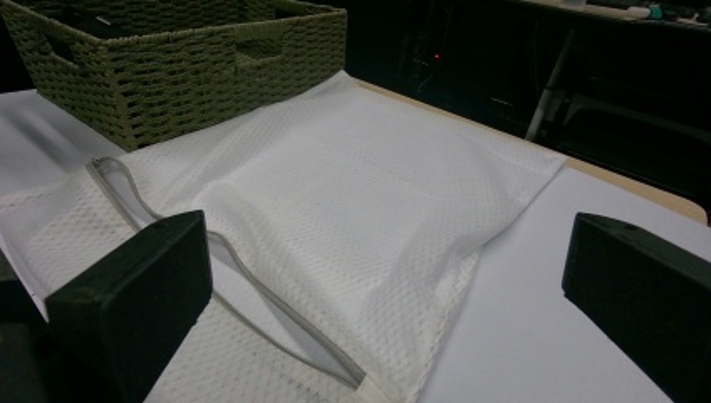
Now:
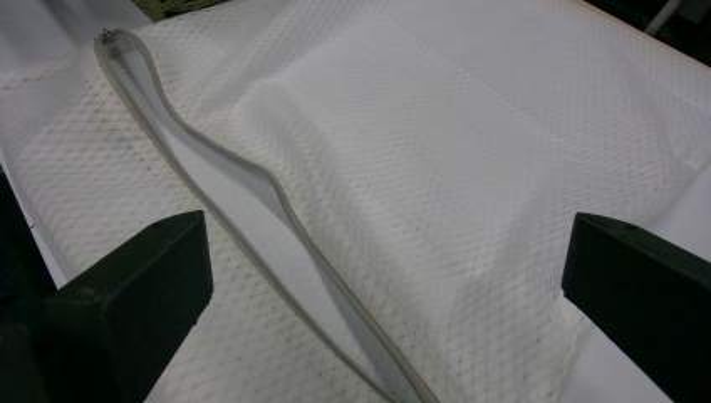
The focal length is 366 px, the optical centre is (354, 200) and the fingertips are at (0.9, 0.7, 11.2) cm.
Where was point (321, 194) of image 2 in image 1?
[261, 248]
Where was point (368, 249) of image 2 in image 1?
[297, 278]
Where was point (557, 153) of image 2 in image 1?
[430, 203]
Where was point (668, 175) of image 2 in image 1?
[504, 208]
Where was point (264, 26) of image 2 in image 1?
[213, 147]
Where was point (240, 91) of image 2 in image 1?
[197, 190]
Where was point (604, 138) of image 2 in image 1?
[461, 191]
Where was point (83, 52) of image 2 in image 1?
[76, 174]
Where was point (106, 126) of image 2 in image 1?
[96, 218]
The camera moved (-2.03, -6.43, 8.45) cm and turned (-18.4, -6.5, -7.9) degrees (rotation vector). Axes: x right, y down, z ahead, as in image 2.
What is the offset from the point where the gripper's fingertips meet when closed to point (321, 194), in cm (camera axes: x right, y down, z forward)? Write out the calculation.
Match in image 1: (261, 248)
Lens distortion: small
Corrected for the turn = (261, 248) rotated by (18.4, 6.5, 7.9) degrees = (306, 119)
Disparity in y = 119 - 194 = -75 px
Pixels from centre = 119 - 200 = -81 px
Depth = (focal length · move down - pixels from centre · move ahead) / disparity = (366 · (-6.43) - (-81) · 8.45) / (-75) = (-2353.38 - (-684.45)) / (-75) = -1668.93 / (-75) = 22.3 cm
Right of the camera = (x - centre x) · depth / focal length = (321 - 354) · 22.3 / 366 = -2.0 cm
Down from the camera = (y - centre y) · depth / focal length = (194 - 200) · 22.3 / 366 = -0.4 cm
Offset = (right, down, depth) - fingertips = (-2.0, -0.4, 22.3) - (0.9, 0.7, 11.2) = (-2.9, -1.1, 11.1) cm
Between the fingers? no
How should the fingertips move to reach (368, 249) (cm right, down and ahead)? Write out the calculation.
Match in image 1: (297, 278)
Lens distortion: small
Corrected for the turn = (297, 278) rotated by (18.4, 6.5, 7.9) degrees = (338, 154)
Disparity in y = 154 - 249 = -95 px
Pixels from centre = 154 - 200 = -46 px
Depth = (focal length · move down - pixels from centre · move ahead) / disparity = (366 · (-6.43) - (-46) · 8.45) / (-95) = (-2353.38 - (-388.7)) / (-95) = -1964.68 / (-95) = 20.7 cm
Right of the camera = (x - centre x) · depth / focal length = (368 - 354) · 20.7 / 366 = 0.8 cm
Down from the camera = (y - centre y) · depth / focal length = (249 - 200) · 20.7 / 366 = 2.8 cm
Offset = (right, down, depth) - fingertips = (0.8, 2.8, 20.7) - (0.9, 0.7, 11.2) = (-0.1, 2.1, 9.5) cm
Between the fingers? no
